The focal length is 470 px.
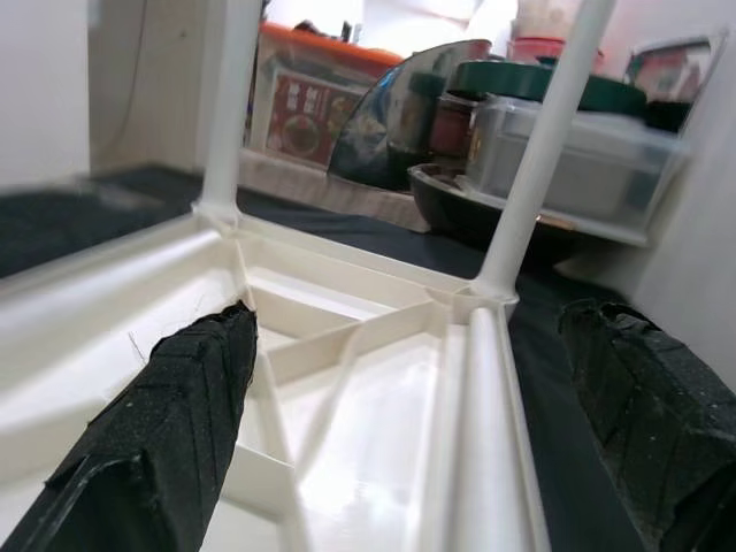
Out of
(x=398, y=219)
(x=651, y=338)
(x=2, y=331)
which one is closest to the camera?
(x=651, y=338)

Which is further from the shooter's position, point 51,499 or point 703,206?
point 703,206

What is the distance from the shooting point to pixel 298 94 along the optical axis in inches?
42.88

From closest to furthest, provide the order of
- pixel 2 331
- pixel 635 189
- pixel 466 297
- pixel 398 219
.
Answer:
pixel 2 331 < pixel 466 297 < pixel 635 189 < pixel 398 219

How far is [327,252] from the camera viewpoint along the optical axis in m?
0.529

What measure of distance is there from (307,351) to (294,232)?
0.788ft

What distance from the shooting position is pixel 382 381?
348 millimetres

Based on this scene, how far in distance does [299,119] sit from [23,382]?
3.107 feet

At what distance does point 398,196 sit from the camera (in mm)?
1109

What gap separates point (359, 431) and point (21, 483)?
0.562 ft

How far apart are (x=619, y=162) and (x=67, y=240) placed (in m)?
0.708

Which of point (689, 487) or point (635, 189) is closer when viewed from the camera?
point (689, 487)

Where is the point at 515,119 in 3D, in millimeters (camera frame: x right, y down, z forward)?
(212, -222, 671)

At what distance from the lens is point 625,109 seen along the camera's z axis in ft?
2.280

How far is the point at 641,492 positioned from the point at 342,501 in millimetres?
191

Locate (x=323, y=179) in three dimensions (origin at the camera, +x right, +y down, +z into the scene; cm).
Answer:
(-10.8, -22.2, 111.9)

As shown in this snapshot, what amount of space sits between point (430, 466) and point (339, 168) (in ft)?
2.983

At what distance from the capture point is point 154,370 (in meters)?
0.074

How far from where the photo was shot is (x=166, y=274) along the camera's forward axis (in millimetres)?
415

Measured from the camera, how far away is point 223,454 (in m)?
0.085

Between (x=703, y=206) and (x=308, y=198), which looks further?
(x=308, y=198)

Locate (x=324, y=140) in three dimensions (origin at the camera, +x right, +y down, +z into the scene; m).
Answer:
(-0.105, -0.316, 1.118)

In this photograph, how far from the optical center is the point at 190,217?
1.722ft
